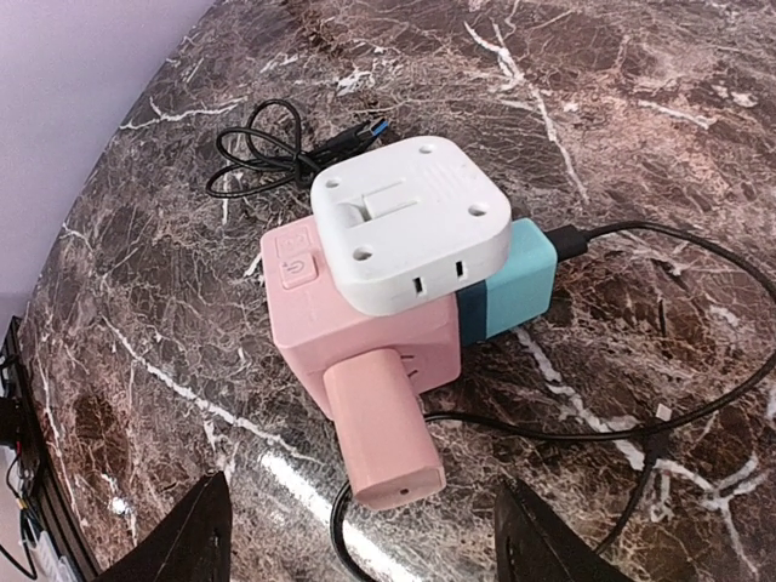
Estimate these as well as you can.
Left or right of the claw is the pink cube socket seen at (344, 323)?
left
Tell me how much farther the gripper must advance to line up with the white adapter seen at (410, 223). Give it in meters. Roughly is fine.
approx. 0.05m
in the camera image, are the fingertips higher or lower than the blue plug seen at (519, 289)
lower
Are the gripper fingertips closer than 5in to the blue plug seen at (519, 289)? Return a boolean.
true
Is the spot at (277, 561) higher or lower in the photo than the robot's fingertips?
lower
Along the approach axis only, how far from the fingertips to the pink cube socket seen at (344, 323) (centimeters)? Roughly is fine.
approx. 4cm
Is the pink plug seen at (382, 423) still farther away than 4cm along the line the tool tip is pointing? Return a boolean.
false
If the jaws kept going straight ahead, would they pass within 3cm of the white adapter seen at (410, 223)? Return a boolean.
false
